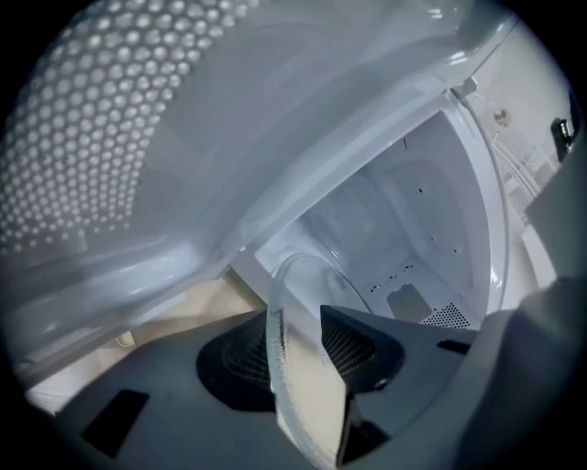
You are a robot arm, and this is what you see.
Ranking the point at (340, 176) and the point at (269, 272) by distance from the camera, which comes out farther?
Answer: the point at (269, 272)
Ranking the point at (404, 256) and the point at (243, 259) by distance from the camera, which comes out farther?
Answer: the point at (404, 256)
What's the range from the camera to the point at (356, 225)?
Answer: ~0.325 metres
